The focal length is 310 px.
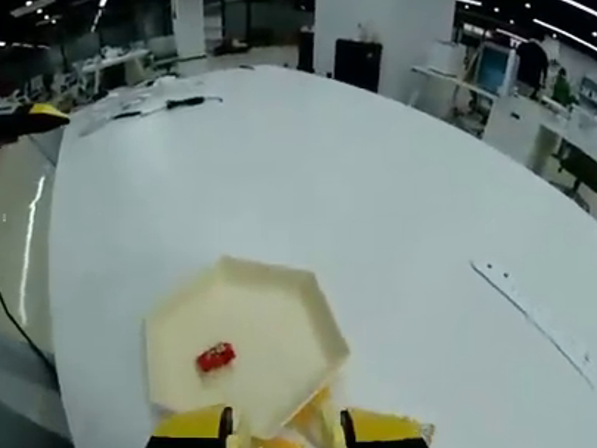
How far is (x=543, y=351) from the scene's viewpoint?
30.4 centimetres

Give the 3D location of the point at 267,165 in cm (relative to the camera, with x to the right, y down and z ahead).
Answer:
(-6.3, -12.3, 64.3)

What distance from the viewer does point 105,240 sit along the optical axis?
0.450 m

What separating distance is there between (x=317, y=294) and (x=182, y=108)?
3.112ft

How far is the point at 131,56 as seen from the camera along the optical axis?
168.35 inches

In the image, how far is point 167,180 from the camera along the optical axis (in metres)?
0.599

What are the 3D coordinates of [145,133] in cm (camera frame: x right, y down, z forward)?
(-45.3, -28.9, 83.5)

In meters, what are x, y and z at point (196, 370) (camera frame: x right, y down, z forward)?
(-0.106, 0.149, 0.284)

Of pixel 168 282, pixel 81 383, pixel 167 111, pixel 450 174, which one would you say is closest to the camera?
pixel 81 383

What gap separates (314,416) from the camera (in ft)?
0.789

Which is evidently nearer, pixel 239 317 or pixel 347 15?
pixel 239 317

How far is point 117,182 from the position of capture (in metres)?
0.604

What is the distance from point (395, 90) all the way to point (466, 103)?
1.348 m

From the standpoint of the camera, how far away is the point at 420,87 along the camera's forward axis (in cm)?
267.2

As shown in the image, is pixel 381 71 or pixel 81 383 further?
pixel 381 71

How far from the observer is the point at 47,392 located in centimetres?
24.3

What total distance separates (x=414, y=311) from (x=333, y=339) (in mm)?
125

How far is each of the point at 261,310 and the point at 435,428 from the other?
23.6 centimetres

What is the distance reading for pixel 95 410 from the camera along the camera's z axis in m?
0.235

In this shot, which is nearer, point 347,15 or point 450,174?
point 450,174

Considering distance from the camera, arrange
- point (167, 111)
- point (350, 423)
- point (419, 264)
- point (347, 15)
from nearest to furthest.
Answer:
point (350, 423), point (419, 264), point (167, 111), point (347, 15)

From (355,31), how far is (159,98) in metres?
2.227

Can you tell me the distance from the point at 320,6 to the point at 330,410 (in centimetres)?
350.3
